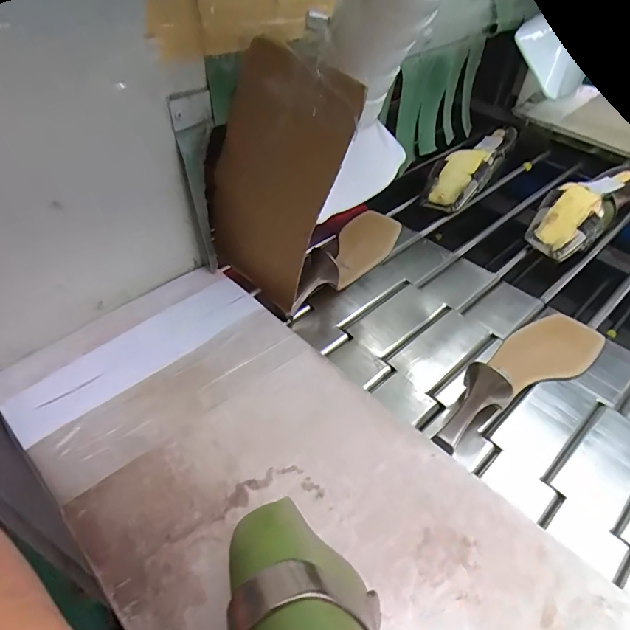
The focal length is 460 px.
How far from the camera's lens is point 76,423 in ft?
1.272

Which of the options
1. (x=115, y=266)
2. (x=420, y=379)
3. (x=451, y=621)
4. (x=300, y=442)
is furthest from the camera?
(x=420, y=379)

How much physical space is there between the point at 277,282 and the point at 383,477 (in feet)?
0.935

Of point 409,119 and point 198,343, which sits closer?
point 198,343

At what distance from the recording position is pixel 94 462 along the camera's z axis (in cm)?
36.6

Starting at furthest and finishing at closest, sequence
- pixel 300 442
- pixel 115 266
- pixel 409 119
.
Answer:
pixel 409 119 → pixel 115 266 → pixel 300 442

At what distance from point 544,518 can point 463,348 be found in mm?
192

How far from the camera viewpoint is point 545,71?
0.675 m

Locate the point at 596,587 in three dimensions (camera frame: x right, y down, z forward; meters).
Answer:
(0.192, 0.186, 0.313)

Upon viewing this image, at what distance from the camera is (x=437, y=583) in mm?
313

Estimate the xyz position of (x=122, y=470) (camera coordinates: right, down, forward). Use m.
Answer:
(-0.151, 0.122, 0.360)

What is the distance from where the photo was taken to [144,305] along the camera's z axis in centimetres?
47.9

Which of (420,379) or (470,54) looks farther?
(470,54)

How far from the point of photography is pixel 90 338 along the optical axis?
0.448 m

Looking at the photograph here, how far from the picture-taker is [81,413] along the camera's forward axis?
39.8 cm

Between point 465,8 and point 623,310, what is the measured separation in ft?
2.002

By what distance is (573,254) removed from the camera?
0.633m

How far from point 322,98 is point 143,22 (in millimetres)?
144

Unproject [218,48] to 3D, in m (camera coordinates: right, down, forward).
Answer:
(-0.088, -0.244, 0.422)

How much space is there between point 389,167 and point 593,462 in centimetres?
36.1

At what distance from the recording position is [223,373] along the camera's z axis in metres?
0.427

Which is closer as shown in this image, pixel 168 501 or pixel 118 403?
pixel 168 501

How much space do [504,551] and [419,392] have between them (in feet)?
0.601
